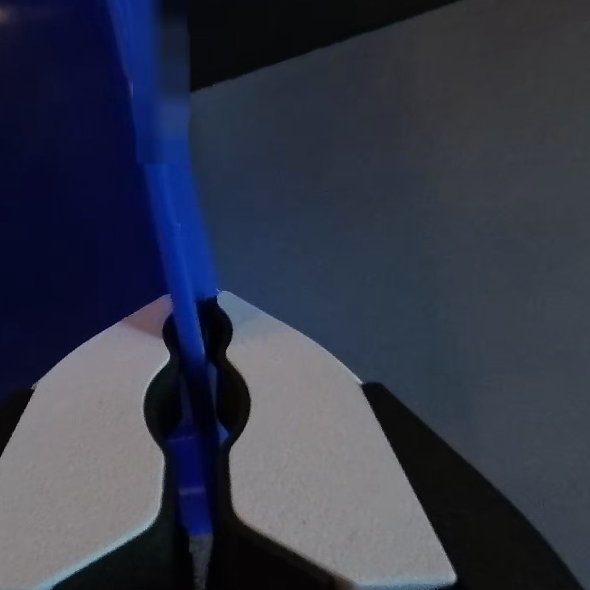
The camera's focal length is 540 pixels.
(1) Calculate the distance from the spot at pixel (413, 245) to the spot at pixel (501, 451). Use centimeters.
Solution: 7.9
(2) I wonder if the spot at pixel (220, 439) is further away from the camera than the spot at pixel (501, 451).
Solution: no
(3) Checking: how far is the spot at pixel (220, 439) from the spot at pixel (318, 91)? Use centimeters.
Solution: 13.6
